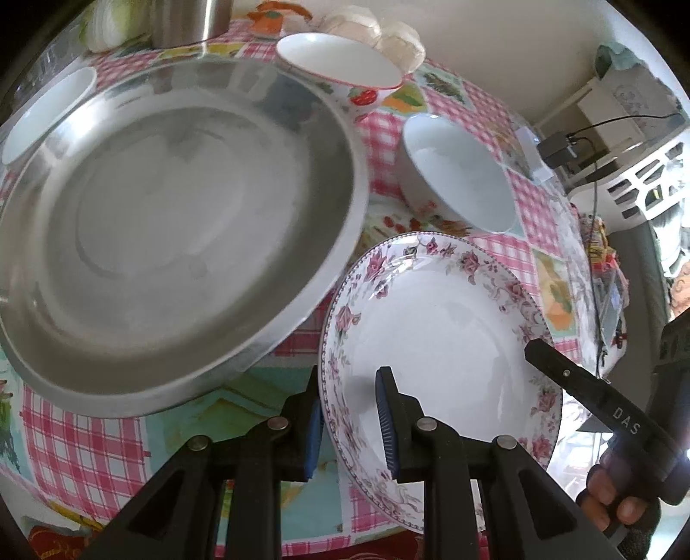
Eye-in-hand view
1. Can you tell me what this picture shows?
A black gripper reaches over a table with a patterned tablecloth, where a large round metal pan, a floral-rimmed plate and several bowls are set out.
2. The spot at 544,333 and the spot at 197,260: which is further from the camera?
The spot at 544,333.
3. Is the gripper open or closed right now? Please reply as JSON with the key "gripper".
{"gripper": "open"}
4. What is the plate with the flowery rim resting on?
It is resting on a table covered with a colorful pink-checked tablecloth.
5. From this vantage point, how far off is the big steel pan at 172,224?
Approx. 4.7 in.
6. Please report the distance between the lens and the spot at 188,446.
Approx. 2.4 in.
